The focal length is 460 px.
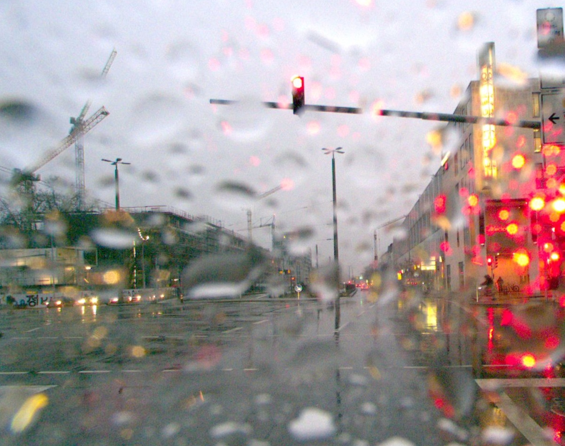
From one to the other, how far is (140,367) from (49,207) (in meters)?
84.4

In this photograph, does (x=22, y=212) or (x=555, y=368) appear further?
(x=22, y=212)

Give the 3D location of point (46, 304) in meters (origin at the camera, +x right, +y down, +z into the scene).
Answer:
(-27.20, 10.07, 61.39)

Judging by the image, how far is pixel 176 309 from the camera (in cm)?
4444

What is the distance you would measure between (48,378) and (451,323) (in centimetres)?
5105

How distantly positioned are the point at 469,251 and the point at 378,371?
143 ft

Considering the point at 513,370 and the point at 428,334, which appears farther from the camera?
the point at 428,334

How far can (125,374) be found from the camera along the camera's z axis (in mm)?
7944

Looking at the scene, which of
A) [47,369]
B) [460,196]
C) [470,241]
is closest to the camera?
[47,369]

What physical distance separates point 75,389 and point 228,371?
2125 millimetres

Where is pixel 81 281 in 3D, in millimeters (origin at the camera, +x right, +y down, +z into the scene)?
(-30192, 9633, 79640)

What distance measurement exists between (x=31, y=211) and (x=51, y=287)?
75.0 ft

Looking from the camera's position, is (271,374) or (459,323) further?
(459,323)

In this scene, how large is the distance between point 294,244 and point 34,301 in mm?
48743

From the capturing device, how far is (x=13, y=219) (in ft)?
279

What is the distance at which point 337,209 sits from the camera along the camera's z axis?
46.3 m

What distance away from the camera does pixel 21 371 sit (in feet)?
28.8

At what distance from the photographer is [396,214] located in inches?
2180

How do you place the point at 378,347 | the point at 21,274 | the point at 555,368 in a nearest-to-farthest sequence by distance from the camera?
the point at 555,368, the point at 378,347, the point at 21,274

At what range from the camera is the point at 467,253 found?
1873 inches

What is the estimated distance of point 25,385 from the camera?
7.46m

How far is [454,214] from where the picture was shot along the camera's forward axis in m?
53.0

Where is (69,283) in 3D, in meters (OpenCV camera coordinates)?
(-30.79, 9.54, 76.78)
